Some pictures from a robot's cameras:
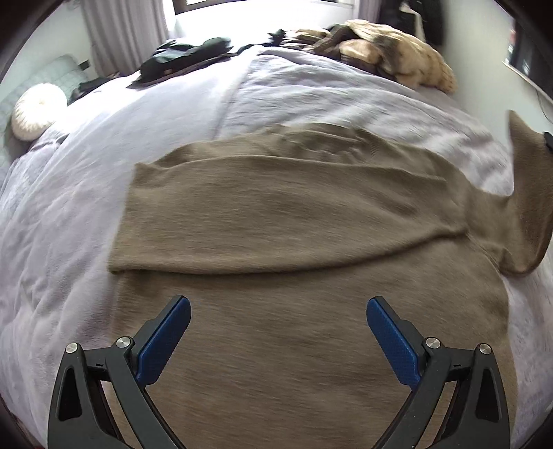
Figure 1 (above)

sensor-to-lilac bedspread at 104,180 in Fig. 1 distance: 235 mm
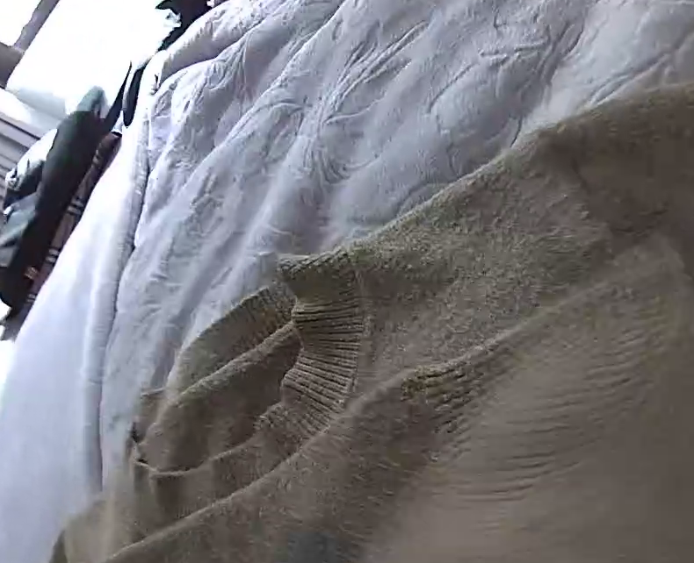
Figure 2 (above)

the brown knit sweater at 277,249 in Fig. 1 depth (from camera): 180 mm
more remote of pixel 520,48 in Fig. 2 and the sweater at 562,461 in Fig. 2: pixel 520,48 in Fig. 2
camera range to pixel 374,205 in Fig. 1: 205 mm
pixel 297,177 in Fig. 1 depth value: 218 mm
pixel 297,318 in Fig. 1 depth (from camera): 150 mm
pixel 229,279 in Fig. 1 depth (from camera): 167 mm
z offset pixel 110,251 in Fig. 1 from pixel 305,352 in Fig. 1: 31 mm
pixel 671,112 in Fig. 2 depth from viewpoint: 119 mm
